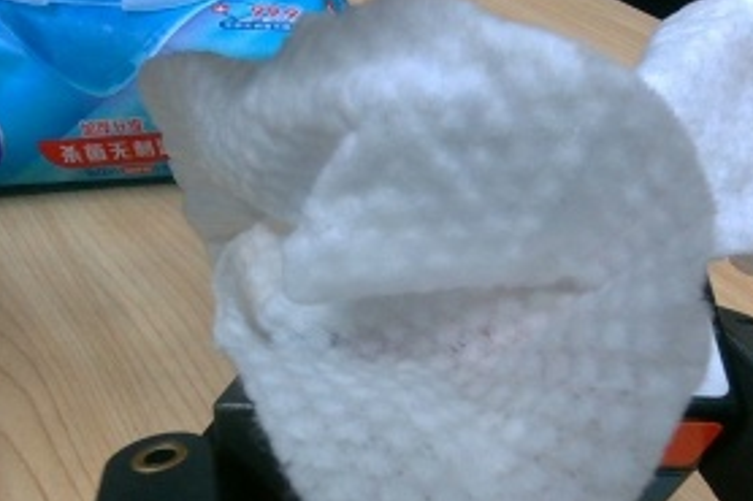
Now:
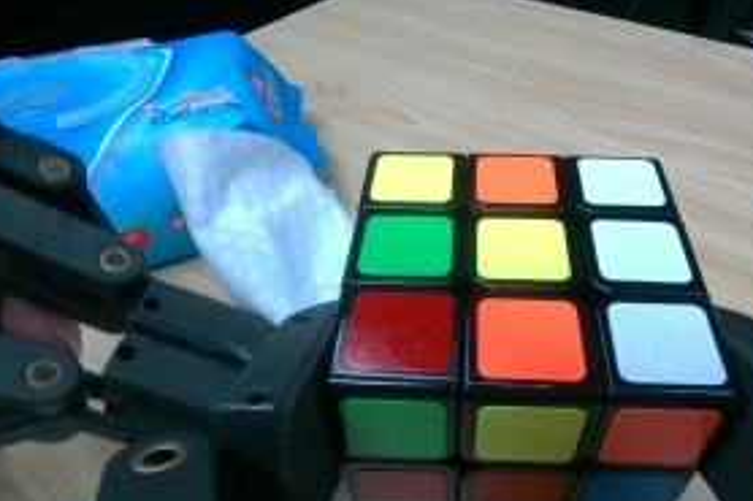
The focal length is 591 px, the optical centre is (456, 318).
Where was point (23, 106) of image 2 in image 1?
out of view
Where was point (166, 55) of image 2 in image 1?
out of view
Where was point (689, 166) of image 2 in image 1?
hidden
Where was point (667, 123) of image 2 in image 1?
hidden
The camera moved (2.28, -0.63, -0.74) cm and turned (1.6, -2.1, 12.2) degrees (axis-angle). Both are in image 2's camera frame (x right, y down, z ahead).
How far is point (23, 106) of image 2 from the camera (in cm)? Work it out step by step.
Match in image 1: out of view, so can't triangulate
Estimated depth ≈ 27.2 cm
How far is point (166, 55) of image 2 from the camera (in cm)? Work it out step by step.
Match in image 1: out of view, so can't triangulate
Estimated depth ≈ 30.4 cm
